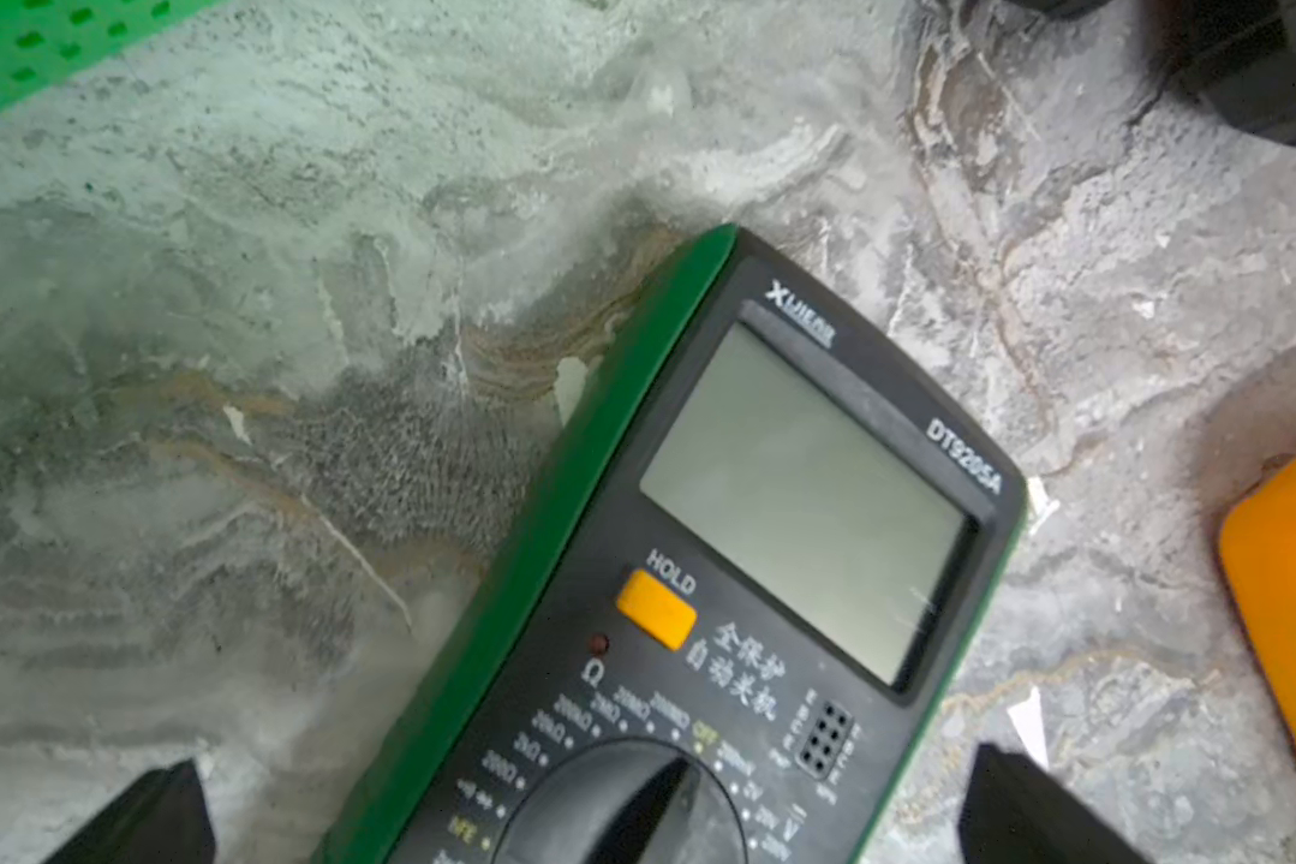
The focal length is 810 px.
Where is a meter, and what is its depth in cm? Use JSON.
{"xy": [585, 860], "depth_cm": 12.7}
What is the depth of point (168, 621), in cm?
13.7
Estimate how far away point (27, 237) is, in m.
0.14
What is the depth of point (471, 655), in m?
0.13
